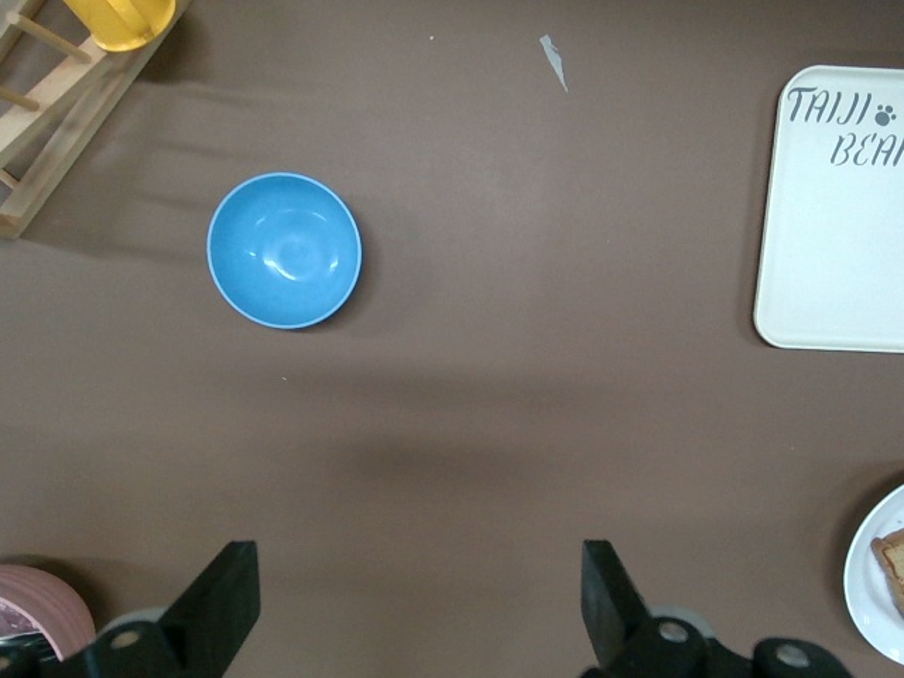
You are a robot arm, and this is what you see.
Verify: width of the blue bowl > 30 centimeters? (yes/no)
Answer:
No
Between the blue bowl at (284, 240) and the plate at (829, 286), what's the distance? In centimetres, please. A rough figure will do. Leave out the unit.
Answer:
53
